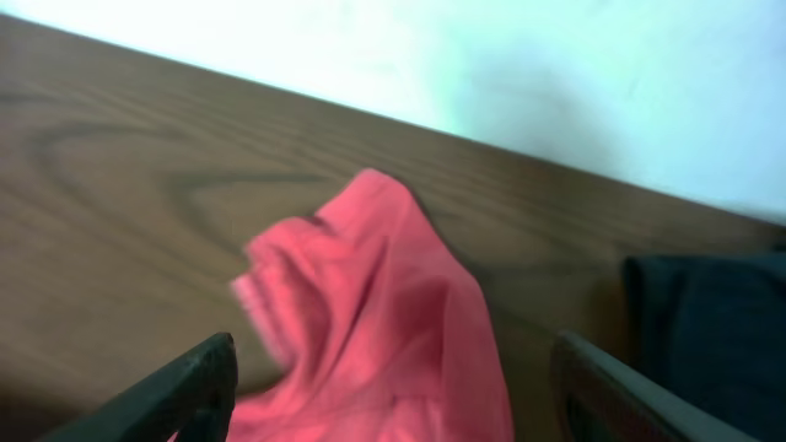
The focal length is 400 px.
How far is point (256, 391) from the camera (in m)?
0.208
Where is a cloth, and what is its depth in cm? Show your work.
Location: (361, 298)
Endpoints: (244, 306), (484, 304)
Apparent size = sqrt((484 - 244)^2 + (306 - 304)^2) = 240 px
Actual size ≈ 13.9 cm
Depth = focal length * actual size / apparent size = 400 * 13.9 / 240 = 23.2 cm
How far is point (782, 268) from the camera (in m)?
0.164
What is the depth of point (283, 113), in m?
0.297
